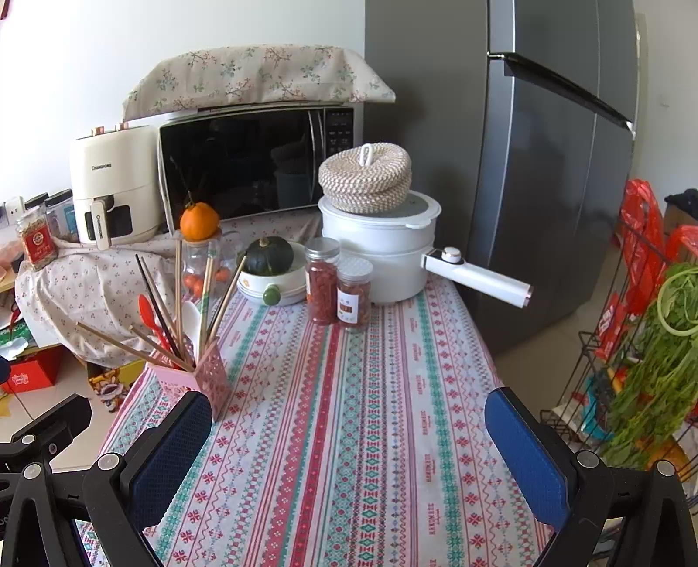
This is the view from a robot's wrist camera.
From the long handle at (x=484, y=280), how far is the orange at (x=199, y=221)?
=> Approx. 53.8 cm
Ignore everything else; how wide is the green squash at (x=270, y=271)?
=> Approx. 9.4 cm
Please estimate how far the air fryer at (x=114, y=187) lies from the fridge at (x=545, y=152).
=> Approx. 100.1 cm
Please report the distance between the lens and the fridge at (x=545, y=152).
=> Approx. 59.0 cm
